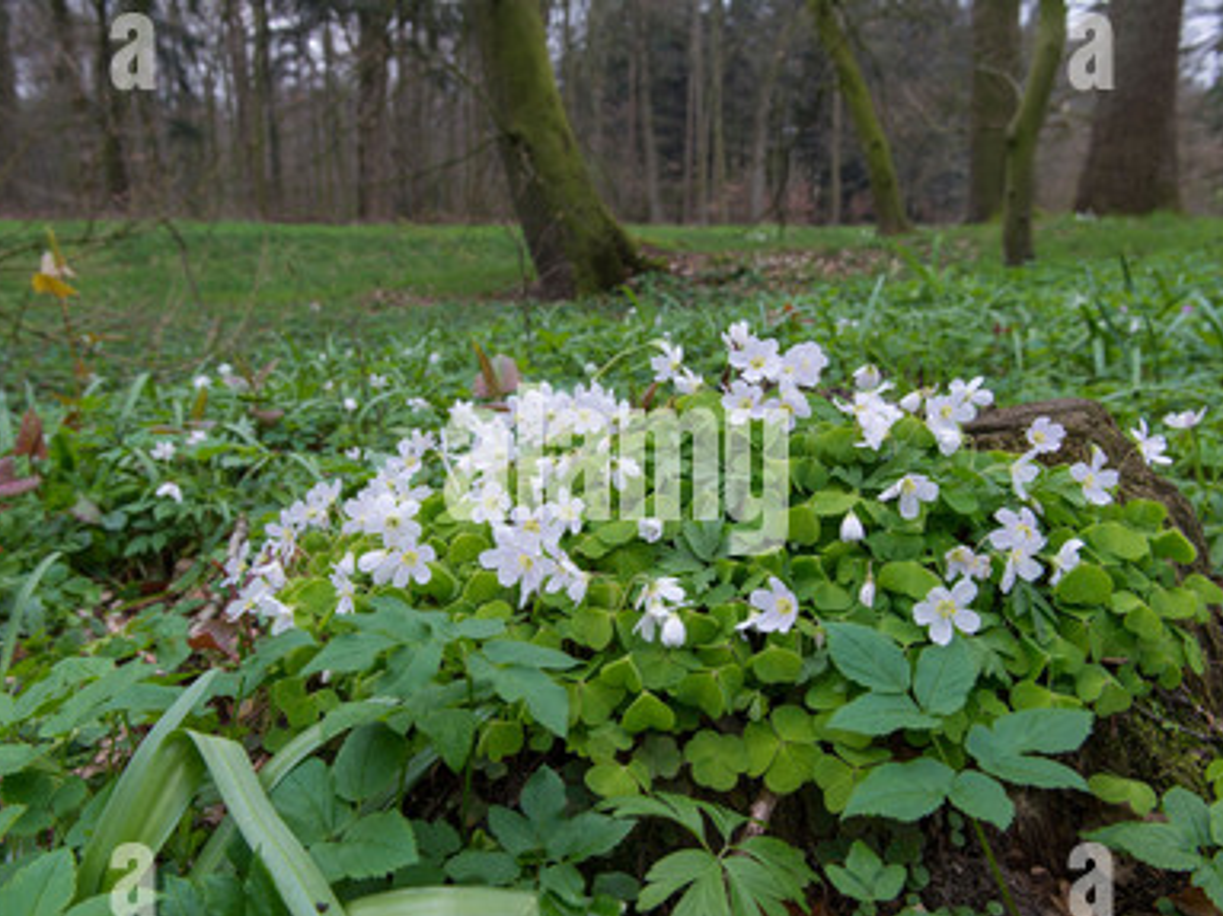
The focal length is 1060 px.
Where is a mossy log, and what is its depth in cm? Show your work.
Pixel: (1157, 716)
Edge pixels: (1087, 400), (1163, 789)
Span in the image = √((1163 - 1087)² + (789 - 400)²) = 396 px
True span ≈ 21.2 cm
Depth = focal length × true span / span in the image = 1060 × 21.2 / 396 = 56.7 cm
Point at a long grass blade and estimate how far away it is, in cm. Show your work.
Pixel: (148, 793)
Edge pixels: (87, 895), (218, 675)
Span in the image = √((218 - 87)² + (895 - 675)²) = 256 px
True span ≈ 11.4 cm
Depth = focal length × true span / span in the image = 1060 × 11.4 / 256 = 47.2 cm
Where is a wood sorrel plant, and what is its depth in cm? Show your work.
Pixel: (716, 623)
Edge pixels: (228, 566), (1205, 614)
Span in the image = √((1205 - 228)² + (614 - 566)²) = 978 px
True span ≈ 48.8 cm
Depth = focal length × true span / span in the image = 1060 × 48.8 / 978 = 52.9 cm
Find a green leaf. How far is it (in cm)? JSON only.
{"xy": [279, 850], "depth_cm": 43.1}
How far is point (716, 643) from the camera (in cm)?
51.0
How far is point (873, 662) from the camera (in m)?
0.465
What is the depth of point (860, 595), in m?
0.523
